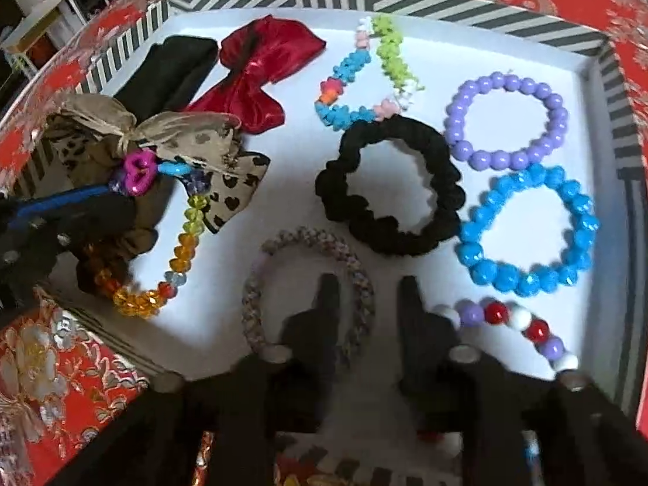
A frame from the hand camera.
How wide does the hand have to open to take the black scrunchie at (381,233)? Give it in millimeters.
Just about 62 millimeters.

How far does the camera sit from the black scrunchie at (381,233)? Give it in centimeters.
The black scrunchie at (381,233) sits about 14.2 centimeters away.

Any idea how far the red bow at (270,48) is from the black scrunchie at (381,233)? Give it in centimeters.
I get 13.3 centimeters.

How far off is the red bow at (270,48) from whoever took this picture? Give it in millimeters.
Maybe 198 millimeters.

